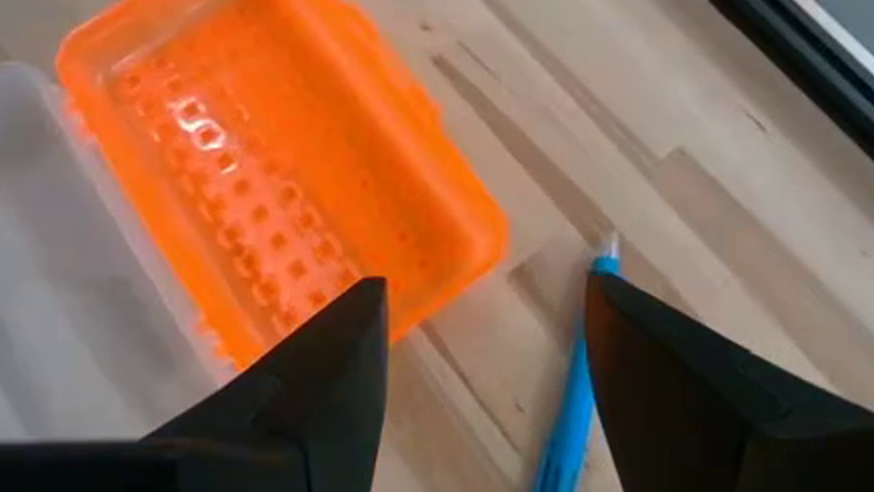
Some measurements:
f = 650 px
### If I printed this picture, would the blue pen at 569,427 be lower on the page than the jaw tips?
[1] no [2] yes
2

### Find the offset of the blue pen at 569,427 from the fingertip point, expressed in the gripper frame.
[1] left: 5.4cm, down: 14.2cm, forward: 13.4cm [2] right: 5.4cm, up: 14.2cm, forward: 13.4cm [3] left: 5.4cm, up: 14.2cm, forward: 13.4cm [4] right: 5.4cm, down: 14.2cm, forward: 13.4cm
4

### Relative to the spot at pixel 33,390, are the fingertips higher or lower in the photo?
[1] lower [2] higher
2

